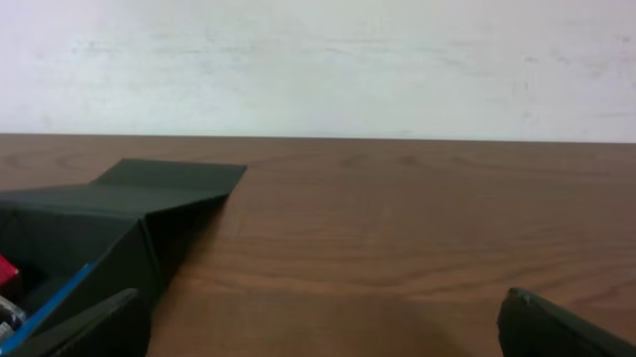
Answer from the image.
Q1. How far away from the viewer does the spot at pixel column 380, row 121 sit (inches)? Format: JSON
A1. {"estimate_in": 23.7}

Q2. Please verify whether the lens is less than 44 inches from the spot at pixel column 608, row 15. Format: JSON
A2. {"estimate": true}

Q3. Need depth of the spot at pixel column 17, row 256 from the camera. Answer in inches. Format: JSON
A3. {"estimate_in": 13.5}

